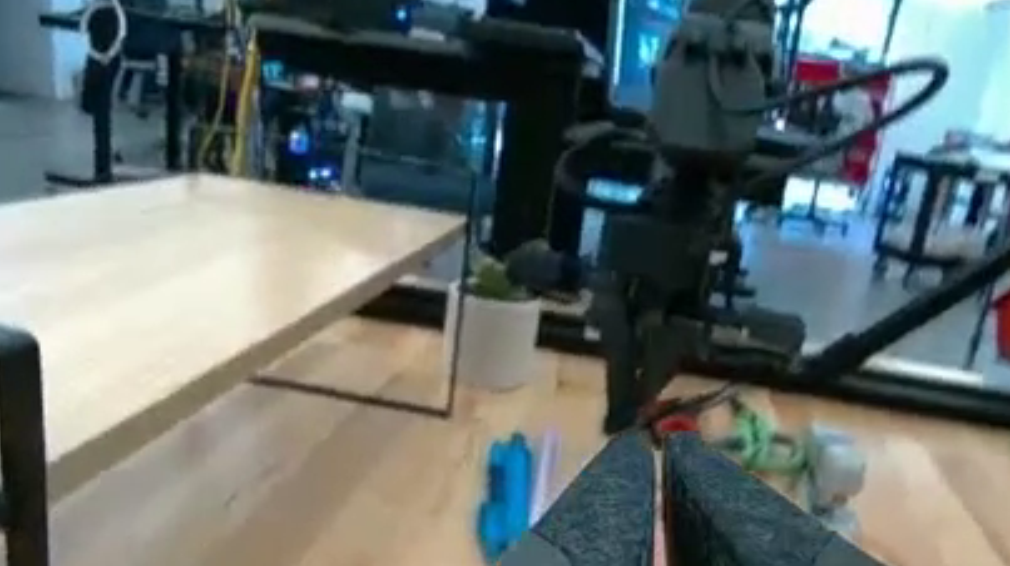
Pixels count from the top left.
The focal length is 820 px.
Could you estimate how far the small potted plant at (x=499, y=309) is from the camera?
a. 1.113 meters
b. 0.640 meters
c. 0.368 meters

b

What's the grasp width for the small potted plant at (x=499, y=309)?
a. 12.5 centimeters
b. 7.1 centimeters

b

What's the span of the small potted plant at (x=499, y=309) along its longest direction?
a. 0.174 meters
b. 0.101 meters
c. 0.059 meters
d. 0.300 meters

b

